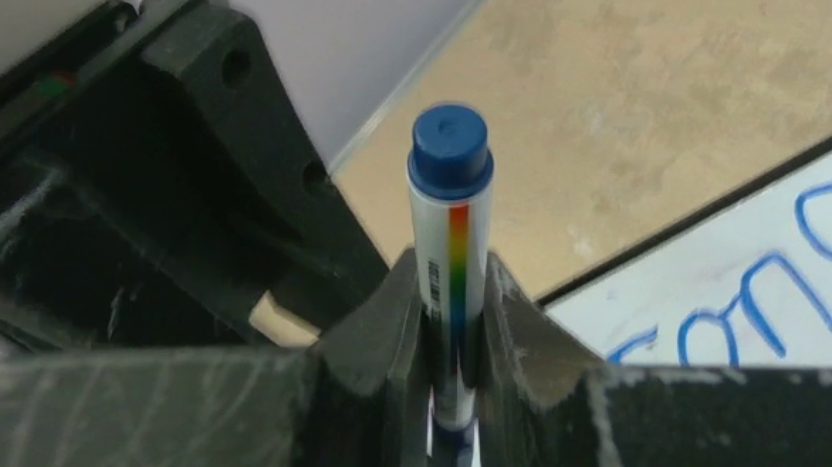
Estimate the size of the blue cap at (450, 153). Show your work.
Actual size: about 1.2 cm
Opposite edges: (450, 104), (450, 199)
Size in pixels = 199 - 104 = 95 px
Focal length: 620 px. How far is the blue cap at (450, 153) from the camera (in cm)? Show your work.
Distance = focal length * actual size / size in pixels = 620 * 1.2 / 95 = 7.8 cm
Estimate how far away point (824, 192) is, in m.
0.25
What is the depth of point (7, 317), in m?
0.10
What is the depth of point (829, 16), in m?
0.48
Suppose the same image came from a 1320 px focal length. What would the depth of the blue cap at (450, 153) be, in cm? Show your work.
Distance = focal length * actual size / size in pixels = 1320 * 1.2 / 95 = 16.7 cm
